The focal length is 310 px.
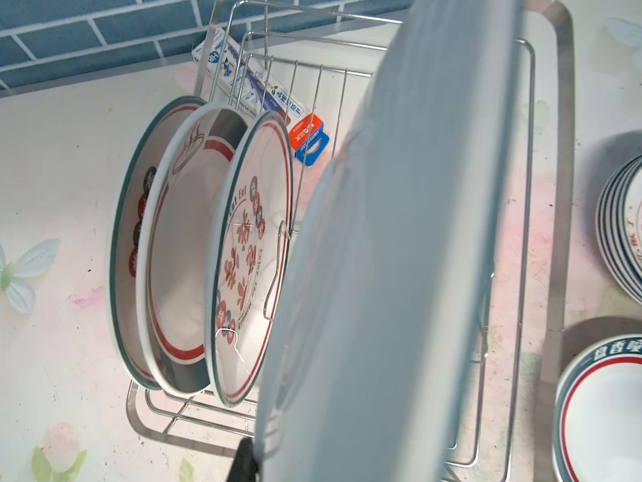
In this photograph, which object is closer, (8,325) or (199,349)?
(199,349)

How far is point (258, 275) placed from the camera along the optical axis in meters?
0.28

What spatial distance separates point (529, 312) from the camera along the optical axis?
38.1 centimetres

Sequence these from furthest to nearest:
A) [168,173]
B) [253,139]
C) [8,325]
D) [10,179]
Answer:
[10,179], [8,325], [253,139], [168,173]

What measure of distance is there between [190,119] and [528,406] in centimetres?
41.0

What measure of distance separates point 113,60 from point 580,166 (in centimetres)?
59.7

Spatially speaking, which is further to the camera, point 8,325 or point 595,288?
point 595,288

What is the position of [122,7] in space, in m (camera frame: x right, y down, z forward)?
(-0.231, -0.250, 0.345)

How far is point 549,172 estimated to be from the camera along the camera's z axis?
0.43m

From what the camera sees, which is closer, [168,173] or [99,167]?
[168,173]

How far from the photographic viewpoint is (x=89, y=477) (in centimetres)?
26.6

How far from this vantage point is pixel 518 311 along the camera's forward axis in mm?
376

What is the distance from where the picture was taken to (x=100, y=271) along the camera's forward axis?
1.044 feet

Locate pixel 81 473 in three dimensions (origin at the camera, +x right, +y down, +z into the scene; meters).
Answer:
(-0.251, 0.227, 0.266)

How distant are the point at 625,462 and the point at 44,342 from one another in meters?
0.63

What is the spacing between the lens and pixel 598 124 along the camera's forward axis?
45.2 centimetres

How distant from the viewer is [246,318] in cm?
26.6

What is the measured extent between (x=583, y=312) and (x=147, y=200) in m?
0.45

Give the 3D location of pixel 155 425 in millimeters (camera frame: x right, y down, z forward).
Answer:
(-177, 184, 290)

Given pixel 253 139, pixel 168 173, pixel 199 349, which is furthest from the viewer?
pixel 199 349

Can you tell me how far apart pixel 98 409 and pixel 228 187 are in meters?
0.30

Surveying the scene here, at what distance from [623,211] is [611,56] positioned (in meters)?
0.21

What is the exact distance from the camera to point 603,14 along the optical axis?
1.621 feet
